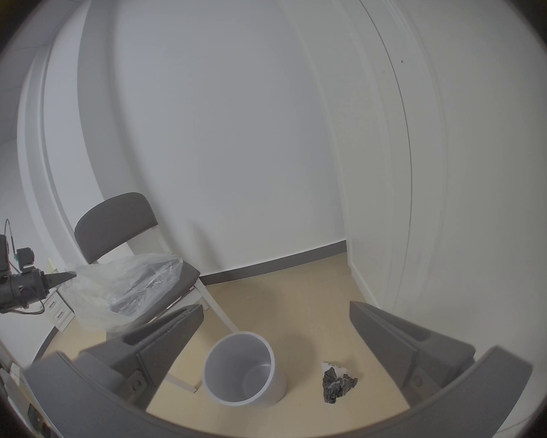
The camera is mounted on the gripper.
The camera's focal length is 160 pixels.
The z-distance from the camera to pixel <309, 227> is 912 mm.
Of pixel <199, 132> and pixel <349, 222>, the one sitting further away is pixel <199, 132>.
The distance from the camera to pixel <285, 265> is 1014 mm.
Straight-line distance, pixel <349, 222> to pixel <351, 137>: 343 mm.
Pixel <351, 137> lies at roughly 376 mm from the camera.
